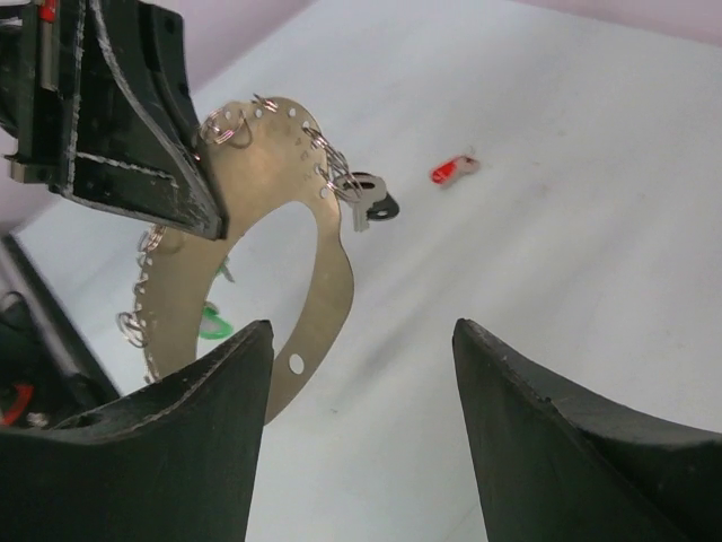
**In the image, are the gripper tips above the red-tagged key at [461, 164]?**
no

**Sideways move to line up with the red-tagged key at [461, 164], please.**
10.5 centimeters to the right

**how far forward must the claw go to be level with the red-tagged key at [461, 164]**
about 34.3 centimeters

